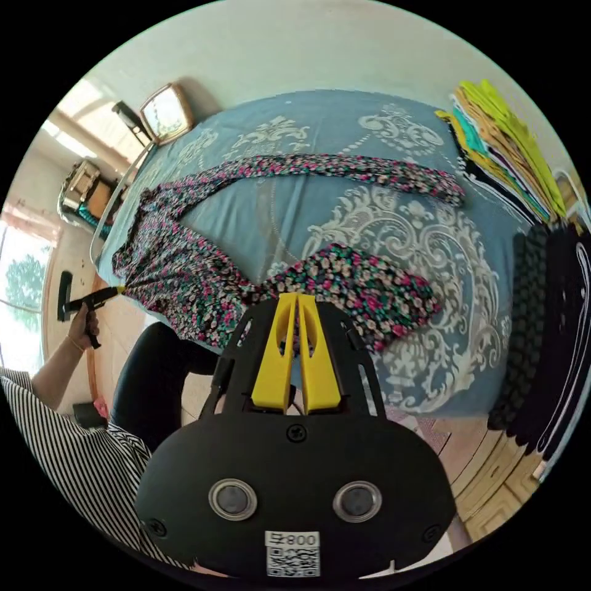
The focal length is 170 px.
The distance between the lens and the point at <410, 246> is 26.4 cm.
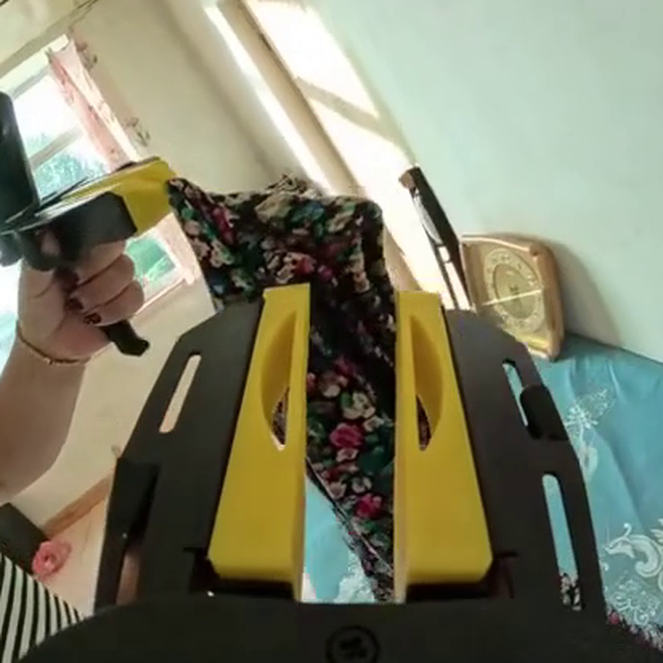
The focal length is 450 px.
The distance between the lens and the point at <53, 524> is 372.9 cm.
